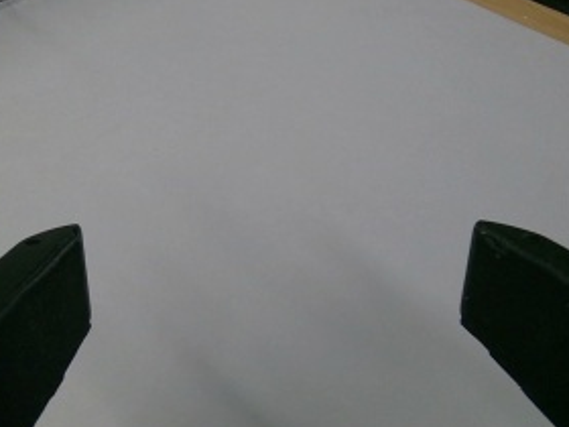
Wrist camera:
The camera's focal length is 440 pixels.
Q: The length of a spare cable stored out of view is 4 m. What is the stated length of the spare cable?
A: 4 m
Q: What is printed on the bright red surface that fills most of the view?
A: The surface is a plain pale grey or white rather than bright red, and no print is visible on it.
Q: Please report the distance between the lens and the surface at (x=273, y=45). Report lengths in cm. Answer in JSON.
A: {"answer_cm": 28.3}
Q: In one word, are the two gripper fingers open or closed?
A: Open
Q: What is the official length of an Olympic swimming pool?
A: 50 metres
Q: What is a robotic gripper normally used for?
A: Grasping and holding objects
